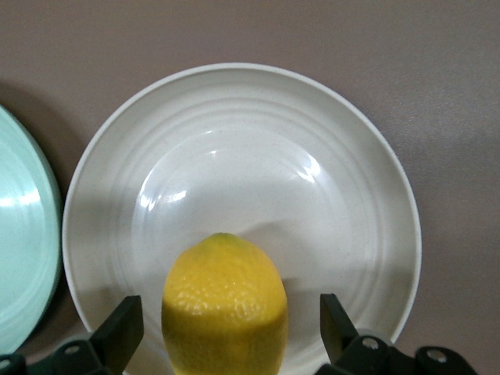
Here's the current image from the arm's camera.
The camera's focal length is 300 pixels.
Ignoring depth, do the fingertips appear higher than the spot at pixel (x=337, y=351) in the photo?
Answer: Yes.
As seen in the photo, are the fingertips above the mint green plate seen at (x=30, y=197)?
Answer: No.
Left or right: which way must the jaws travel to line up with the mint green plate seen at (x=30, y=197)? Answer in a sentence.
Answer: The mint green plate seen at (x=30, y=197) lies to the gripper's left.
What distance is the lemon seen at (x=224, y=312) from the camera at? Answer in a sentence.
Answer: The camera is separated from the lemon seen at (x=224, y=312) by 12.2 cm.
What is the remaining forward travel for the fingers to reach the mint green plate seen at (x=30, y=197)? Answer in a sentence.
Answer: Measured along the approach axis, the fingertips are short of the mint green plate seen at (x=30, y=197) by 3.8 cm.
